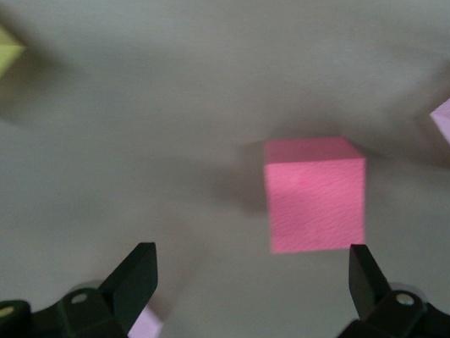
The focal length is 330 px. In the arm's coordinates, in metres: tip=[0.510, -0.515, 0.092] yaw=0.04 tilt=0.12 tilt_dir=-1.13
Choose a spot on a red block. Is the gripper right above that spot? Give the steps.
Red block: pixel (316, 193)
Going straight down, the gripper lands at: (254, 193)
Gap right in the image ≈ 0.038 m
Gap up in the image ≈ 0.022 m
Image right, in the arm's axes = (cos(yaw), sin(yaw)) = (cos(0.04), sin(0.04)) = (0.999, 0.040)
Image up, in the arm's axes = (-sin(yaw), cos(yaw)) = (-0.040, 0.999)
Move = gap right × image right + gap up × image up = 0.038 × (0.999, 0.040) + 0.022 × (-0.040, 0.999) = (0.037, 0.023) m
New position = tip + move = (0.510, -0.515) + (0.037, 0.023) = (0.547, -0.492) m
Distance to move = √(0.037² + 0.023²) = 0.044 m
Lined up (within 0.02 m)? 0.044 ≥ 0.02, so no
